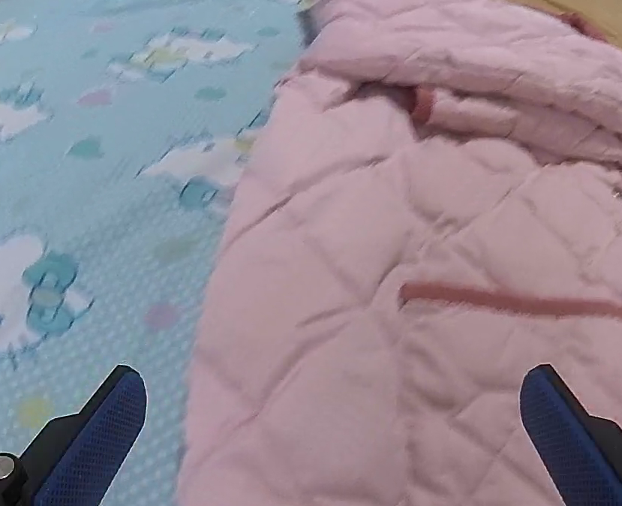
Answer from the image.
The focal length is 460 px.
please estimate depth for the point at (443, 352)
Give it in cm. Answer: 19cm
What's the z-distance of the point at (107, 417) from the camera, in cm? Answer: 9cm
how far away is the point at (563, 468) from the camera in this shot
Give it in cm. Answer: 8cm
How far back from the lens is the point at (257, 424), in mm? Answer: 147mm
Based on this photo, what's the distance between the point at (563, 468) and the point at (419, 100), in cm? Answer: 26cm
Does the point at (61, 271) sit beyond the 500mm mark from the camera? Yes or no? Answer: no
